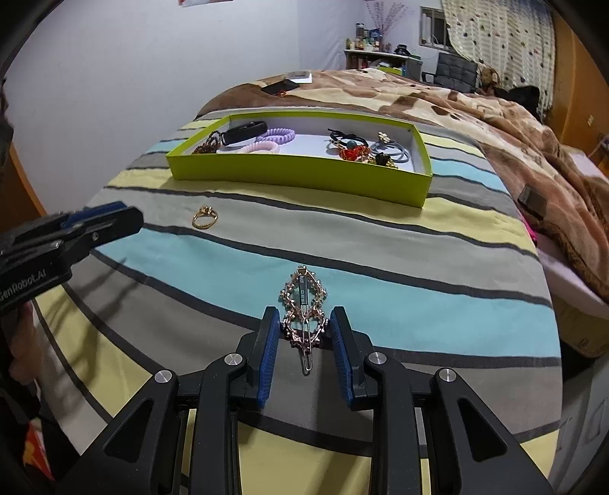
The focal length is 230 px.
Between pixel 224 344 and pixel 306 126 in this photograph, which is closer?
pixel 224 344

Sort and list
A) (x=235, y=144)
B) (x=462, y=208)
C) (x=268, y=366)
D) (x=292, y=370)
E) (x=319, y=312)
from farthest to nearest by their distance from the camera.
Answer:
1. (x=235, y=144)
2. (x=462, y=208)
3. (x=319, y=312)
4. (x=292, y=370)
5. (x=268, y=366)

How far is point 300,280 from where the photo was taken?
14.2 cm

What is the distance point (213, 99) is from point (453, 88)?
84.35 inches

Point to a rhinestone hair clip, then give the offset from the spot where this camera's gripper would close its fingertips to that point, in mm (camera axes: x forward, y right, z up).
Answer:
(303, 312), offset (0, -1, 5)

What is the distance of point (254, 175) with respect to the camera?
0.210 meters

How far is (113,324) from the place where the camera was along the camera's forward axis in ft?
0.395

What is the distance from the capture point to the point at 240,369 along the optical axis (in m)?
0.074

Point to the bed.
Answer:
[563, 289]

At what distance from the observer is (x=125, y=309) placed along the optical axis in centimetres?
12.9

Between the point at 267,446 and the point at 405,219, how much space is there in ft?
0.587

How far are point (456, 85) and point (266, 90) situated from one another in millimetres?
2003

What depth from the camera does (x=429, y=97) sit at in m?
0.723

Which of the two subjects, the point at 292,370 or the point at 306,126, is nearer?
the point at 292,370

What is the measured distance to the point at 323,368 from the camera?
4.20 inches

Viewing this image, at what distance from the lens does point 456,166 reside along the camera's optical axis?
0.234 m

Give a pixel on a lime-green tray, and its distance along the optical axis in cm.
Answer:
[297, 175], 19.7 cm

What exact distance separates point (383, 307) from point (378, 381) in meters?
0.063

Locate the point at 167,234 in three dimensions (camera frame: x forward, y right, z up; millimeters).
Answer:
(178, -117, 18)

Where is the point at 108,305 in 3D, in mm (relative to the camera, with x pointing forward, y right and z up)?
(131, -150, -38)
